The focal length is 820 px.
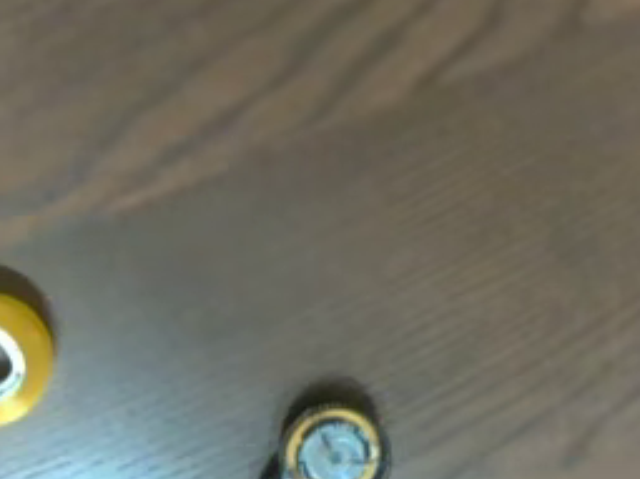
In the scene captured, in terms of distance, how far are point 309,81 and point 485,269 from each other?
111 millimetres

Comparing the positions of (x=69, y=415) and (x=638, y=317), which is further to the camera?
(x=638, y=317)

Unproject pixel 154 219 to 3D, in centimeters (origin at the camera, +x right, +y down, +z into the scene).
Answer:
(-7.0, -0.8, 33.8)

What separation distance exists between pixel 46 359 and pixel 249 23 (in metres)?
0.16

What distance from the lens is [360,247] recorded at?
13.95 inches

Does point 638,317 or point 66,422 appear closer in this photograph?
point 66,422

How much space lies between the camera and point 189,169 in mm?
340

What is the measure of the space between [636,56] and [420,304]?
0.14 metres

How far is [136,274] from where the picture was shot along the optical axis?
0.34 metres

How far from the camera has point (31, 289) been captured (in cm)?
33.0

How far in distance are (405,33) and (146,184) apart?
0.415ft

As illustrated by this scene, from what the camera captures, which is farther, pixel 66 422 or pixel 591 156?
pixel 591 156

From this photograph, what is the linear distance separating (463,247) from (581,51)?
98mm

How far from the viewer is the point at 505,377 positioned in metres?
0.37

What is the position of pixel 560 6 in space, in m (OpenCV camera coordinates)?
(0.102, -0.100, 0.365)

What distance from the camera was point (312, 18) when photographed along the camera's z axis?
347mm

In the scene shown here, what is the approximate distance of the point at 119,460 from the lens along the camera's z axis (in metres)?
0.34

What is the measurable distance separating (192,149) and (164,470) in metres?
0.14

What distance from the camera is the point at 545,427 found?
37.3 centimetres

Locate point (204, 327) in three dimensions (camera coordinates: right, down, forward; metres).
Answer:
(-0.050, 0.037, 0.344)

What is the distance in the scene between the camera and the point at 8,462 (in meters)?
0.33
